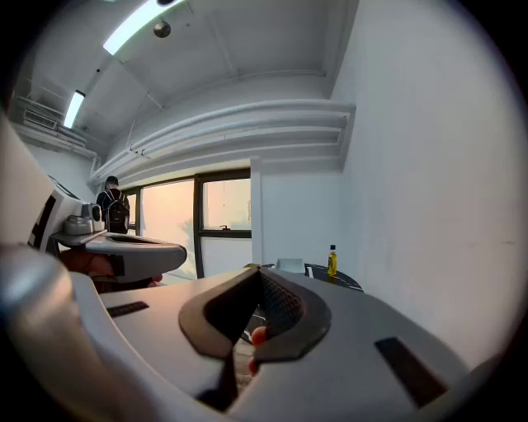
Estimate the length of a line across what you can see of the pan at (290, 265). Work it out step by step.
True span ≈ 17.7 cm
Edge pixels: (275, 265), (304, 265)
Apparent span = 304 − 275 = 29 px
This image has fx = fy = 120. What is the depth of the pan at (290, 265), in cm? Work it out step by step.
Depth = focal length × true span / apparent span = 120 × 17.7 / 29 = 73.2 cm
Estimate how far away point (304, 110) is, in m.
0.889
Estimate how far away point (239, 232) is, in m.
1.689
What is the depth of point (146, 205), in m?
2.084
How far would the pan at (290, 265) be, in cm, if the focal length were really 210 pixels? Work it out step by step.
Depth = focal length × true span / apparent span = 210 × 17.7 / 29 = 128.2 cm
